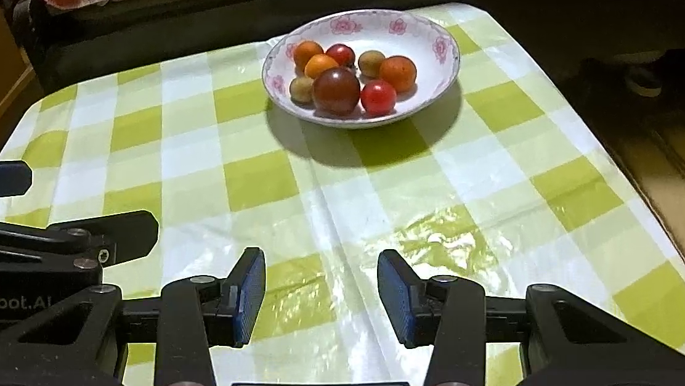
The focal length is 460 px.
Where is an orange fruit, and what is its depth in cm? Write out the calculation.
Pixel: (397, 71)
Edges: (384, 59), (413, 84)
Span in the image = √((413 - 384)² + (84 - 59)²) = 38 px
Actual span ≈ 3.4 cm
Distance from the camera = focal length × actual span / span in the image = 460 × 3.4 / 38 = 41.2 cm
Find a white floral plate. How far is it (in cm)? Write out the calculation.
Pixel: (390, 32)
Edges: (264, 84), (459, 53)
Span in the image = √((459 - 264)² + (84 - 53)²) = 197 px
Actual span ≈ 17.9 cm
Distance from the camera = focal length × actual span / span in the image = 460 × 17.9 / 197 = 41.8 cm
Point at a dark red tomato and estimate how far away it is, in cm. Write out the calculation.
Pixel: (336, 88)
Edges: (313, 91), (360, 91)
Span in the image = 360 - 313 = 47 px
Actual span ≈ 3.9 cm
Distance from the camera = focal length × actual span / span in the image = 460 × 3.9 / 47 = 38.2 cm
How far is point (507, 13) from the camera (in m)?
0.53
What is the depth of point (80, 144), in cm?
42.0
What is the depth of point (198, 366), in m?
0.06
